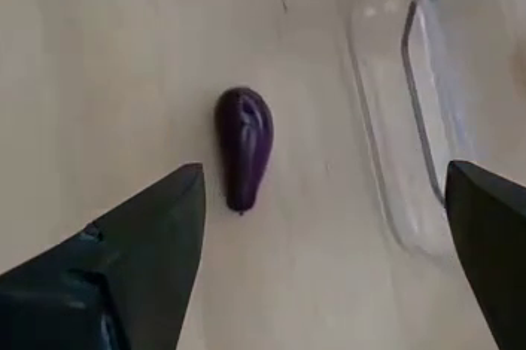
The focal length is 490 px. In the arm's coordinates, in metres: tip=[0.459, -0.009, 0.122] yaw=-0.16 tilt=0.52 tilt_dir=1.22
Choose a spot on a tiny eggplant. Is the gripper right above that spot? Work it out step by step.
Tiny eggplant: pixel (243, 143)
Spot straight below the gripper: (267, 183)
Offset right in the picture ≈ -0.012 m
Offset up in the picture ≈ 0.017 m
Picture right, in the arm's axes = (cos(yaw), sin(yaw)) = (cos(-0.16), sin(-0.16)) = (0.987, -0.159)
Picture up, in the arm's axes = (-sin(yaw), cos(yaw)) = (0.159, 0.987)
Move = offset right × picture right + offset up × picture up = -0.012 × (0.987, -0.159) + 0.017 × (0.159, 0.987) = (-0.009, 0.019) m
Target = tip + move = (0.459, -0.009) + (-0.009, 0.019) = (0.450, 0.010) m
Distance to move = √((-0.009)² + 0.019²) = 0.021 m
Lined up (within 0.02 m)? 0.021 ≥ 0.02, so no
